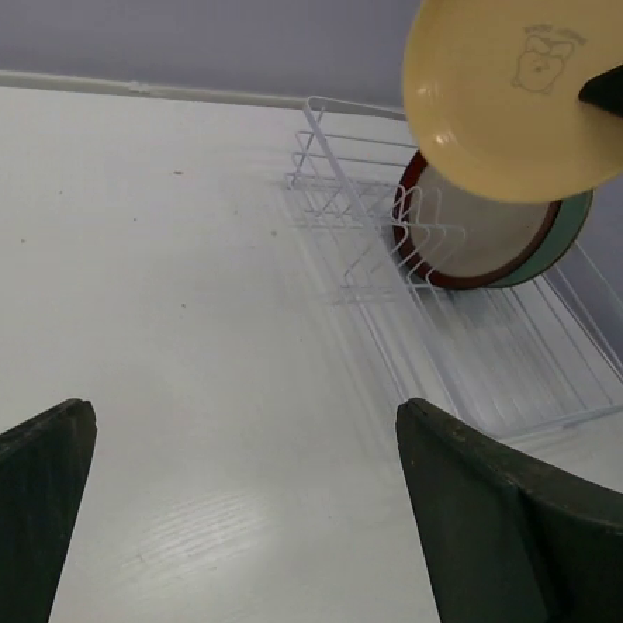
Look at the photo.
Q: Distance from the jaw tips to the plate near column 495, row 68 along the approach axis?
A: approx. 346 mm
Q: For the plate near column 495, row 68, what's the left/right correction for the gripper?
A: right 183 mm
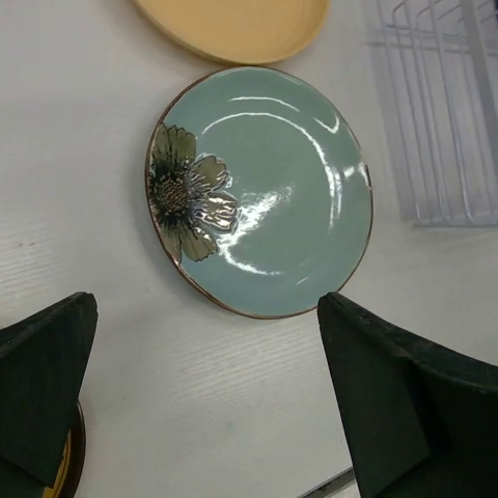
Q: Distance from the jaw tips to the teal plate near column 259, row 191 along the approach axis?
A: approx. 168 mm
Q: For the teal plate near column 259, row 191, what's the left/right correction for the gripper?
A: right 37 mm
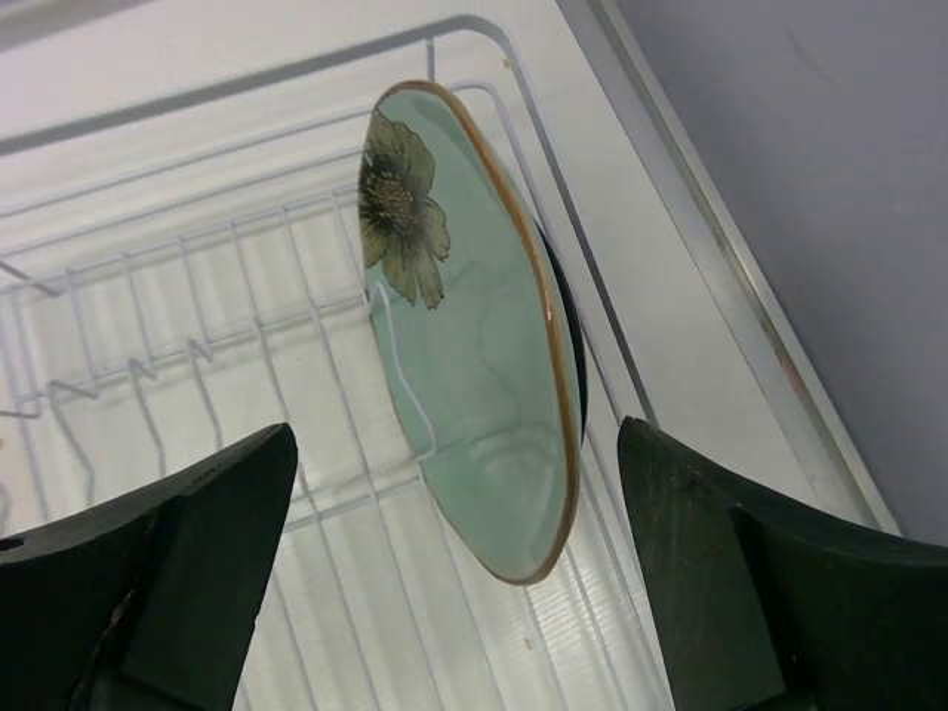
Q: Distance from the jaw tips to the dish rack near column 185, row 302 along the approach axis?
A: approx. 168 mm
Q: For the dish rack near column 185, row 302, what's the left/right correction for the gripper?
A: left 167 mm
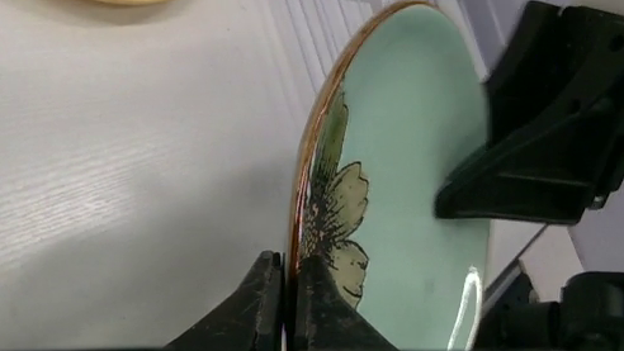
Q: Distance from the jaw tips to the pale teal plate near column 397, row 117 along the approach axis?
A: approx. 69 mm
Q: For the pale teal plate near column 397, row 117, what's the left/right correction for the gripper?
A: right 39 mm
